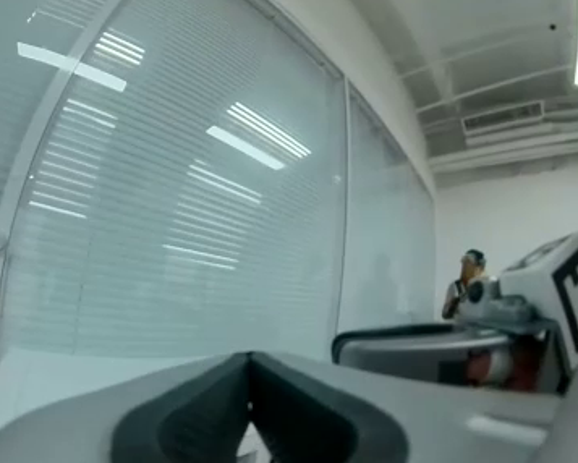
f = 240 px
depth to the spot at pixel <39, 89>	34.3 cm
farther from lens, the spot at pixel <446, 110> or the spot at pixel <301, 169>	the spot at pixel <446, 110>
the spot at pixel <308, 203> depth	109.0 cm
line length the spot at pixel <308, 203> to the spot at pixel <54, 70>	101.3 cm
